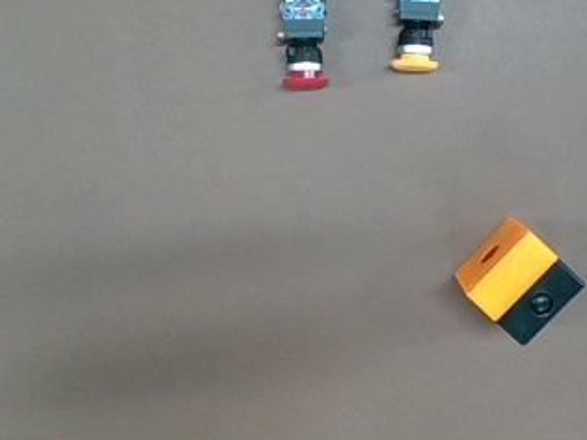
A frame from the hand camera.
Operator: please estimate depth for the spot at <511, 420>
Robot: ~25.6 inches.
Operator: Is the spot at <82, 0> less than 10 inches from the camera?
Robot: No.
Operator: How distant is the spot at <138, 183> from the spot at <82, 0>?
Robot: ~6.2 inches.
